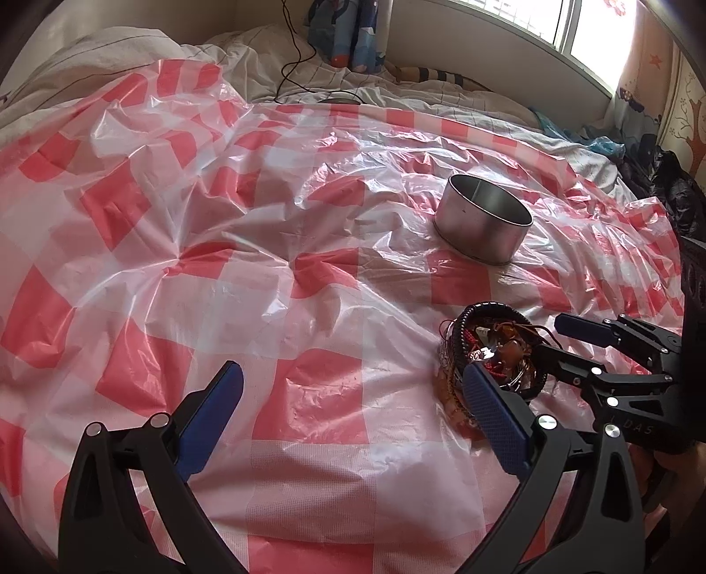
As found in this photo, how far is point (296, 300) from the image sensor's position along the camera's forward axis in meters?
0.19

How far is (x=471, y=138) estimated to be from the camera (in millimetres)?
457

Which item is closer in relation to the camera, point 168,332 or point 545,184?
point 168,332

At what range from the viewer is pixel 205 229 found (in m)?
0.23

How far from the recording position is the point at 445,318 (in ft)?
0.65

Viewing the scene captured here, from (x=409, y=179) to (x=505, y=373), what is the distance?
261mm

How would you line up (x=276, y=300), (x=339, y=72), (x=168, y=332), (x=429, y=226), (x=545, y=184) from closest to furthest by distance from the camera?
(x=168, y=332) → (x=276, y=300) → (x=429, y=226) → (x=545, y=184) → (x=339, y=72)

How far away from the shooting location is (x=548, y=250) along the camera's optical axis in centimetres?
26.4

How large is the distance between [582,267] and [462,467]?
291 mm

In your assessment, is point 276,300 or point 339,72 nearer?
point 276,300

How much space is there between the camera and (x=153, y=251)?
18.6cm

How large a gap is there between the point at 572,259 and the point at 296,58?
2.703ft

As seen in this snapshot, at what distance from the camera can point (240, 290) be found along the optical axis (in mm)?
184

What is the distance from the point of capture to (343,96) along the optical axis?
1.806 feet

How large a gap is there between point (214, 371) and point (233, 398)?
0.06 meters

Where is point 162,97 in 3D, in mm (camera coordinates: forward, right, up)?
(213, -234, 237)

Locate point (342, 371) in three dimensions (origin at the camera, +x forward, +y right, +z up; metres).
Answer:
(0.147, -0.005, -0.047)
